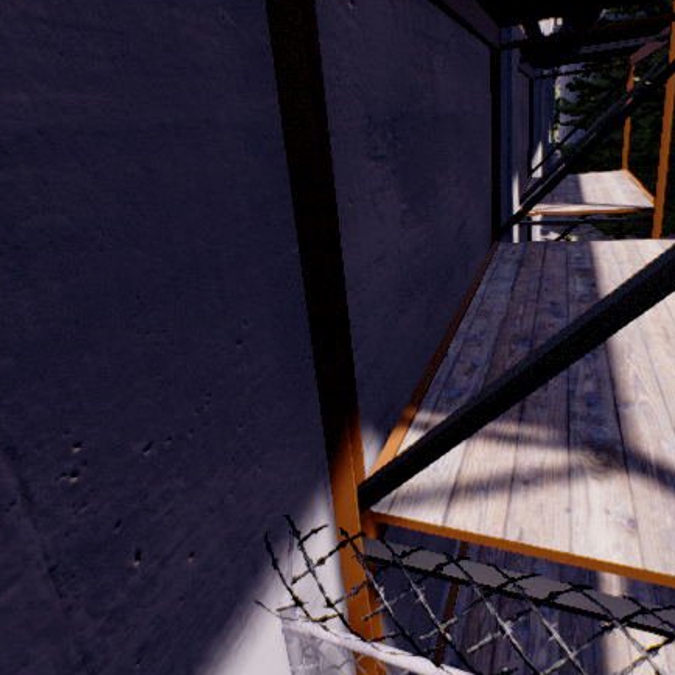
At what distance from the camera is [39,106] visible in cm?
76

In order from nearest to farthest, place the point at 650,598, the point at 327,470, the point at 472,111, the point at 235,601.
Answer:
the point at 235,601 → the point at 327,470 → the point at 650,598 → the point at 472,111

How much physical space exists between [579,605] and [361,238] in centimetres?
147

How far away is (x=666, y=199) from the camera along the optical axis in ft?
40.7

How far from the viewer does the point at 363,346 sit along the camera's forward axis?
2143 mm

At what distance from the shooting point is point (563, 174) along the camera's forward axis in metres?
5.06

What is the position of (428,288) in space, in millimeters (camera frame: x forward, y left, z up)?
(3155, -580, 322)

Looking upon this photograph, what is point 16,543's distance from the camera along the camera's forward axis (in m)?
0.80

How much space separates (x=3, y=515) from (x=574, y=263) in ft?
15.4

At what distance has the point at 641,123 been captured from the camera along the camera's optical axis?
13358 mm

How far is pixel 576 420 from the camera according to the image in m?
2.31

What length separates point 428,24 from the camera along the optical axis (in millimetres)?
2824

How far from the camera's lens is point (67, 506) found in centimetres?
88

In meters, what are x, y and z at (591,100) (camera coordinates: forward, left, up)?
(13.94, -7.35, 6.88)

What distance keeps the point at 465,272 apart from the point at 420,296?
5.13 feet

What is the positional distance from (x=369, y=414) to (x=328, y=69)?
4.65ft

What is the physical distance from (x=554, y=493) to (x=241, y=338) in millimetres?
1345

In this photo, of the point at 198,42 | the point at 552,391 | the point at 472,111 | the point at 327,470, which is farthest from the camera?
the point at 472,111

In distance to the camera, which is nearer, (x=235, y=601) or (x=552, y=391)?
(x=235, y=601)

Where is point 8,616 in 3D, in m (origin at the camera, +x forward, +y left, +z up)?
(0.80, 0.51, -0.43)

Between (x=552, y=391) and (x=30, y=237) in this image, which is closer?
(x=30, y=237)

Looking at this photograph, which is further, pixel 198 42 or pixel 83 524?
pixel 198 42

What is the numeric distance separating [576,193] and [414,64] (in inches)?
258
